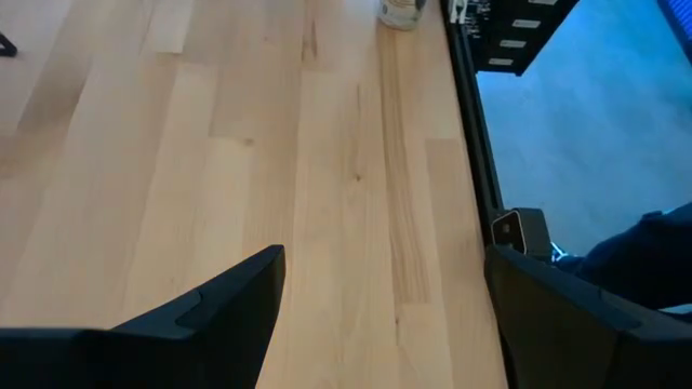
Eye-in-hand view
(1) Please estimate how far pixel 511,317 lies from pixel 50,145. Report lengths in inches.
Solution: 17
(2) Measure pixel 562,188 to pixel 27,305, straight line. Report lengths in inches.
Solution: 61
(3) Tell me the distance from the camera to pixel 50,145. Report lengths in inches.
Solution: 14
(4) Give me the range from the camera to pixel 511,317. Report lengths in inches.
Solution: 3
(5) what is distance of pixel 562,188 to the camera
Report lengths in inches.
Solution: 54
